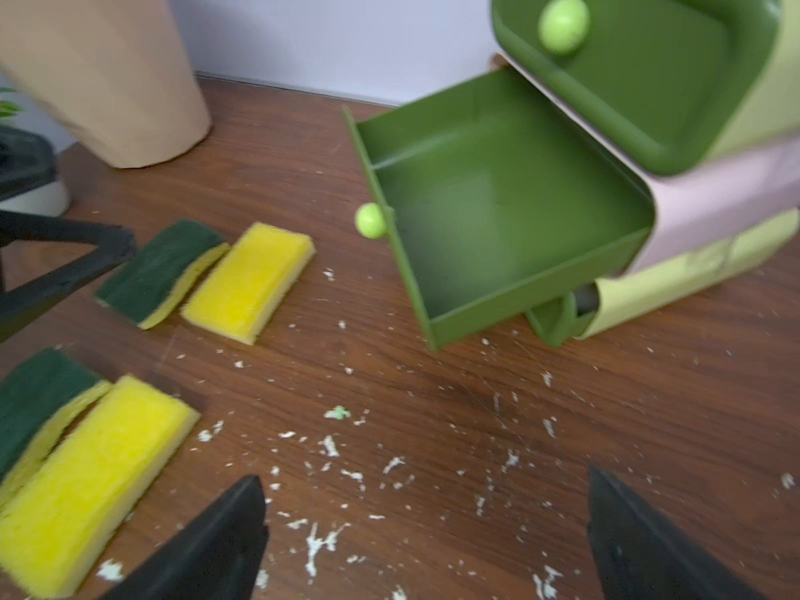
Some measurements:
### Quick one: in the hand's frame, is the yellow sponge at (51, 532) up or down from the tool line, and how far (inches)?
5.5 in down.

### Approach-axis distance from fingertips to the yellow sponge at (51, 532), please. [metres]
Approx. 0.070 m.

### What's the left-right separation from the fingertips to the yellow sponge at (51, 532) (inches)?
9.4 in to the left.

